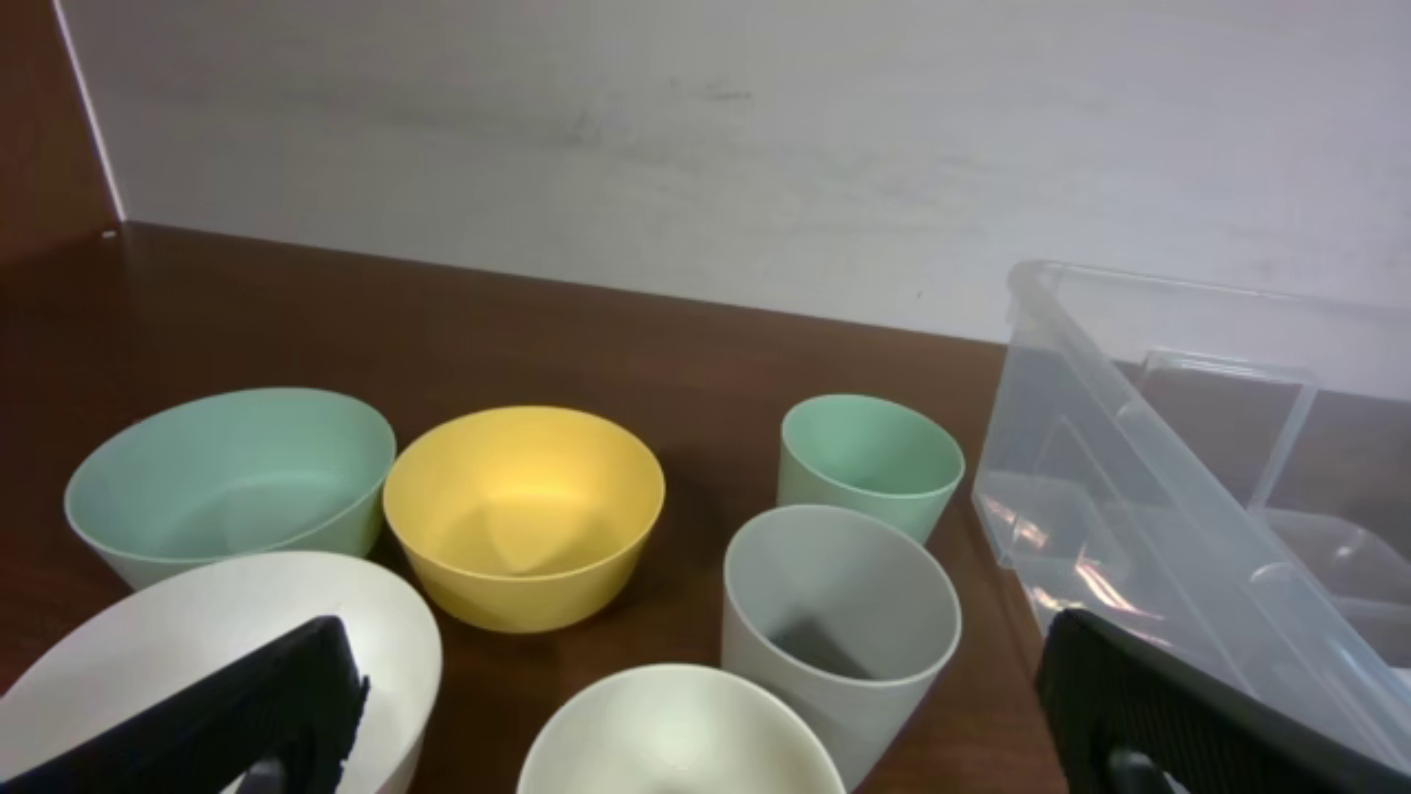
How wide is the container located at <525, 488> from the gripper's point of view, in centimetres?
11.5 cm
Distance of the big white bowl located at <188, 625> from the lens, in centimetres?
23.8 cm
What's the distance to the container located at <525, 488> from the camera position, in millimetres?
369 mm
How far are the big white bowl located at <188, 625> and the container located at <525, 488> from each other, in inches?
6.2 in
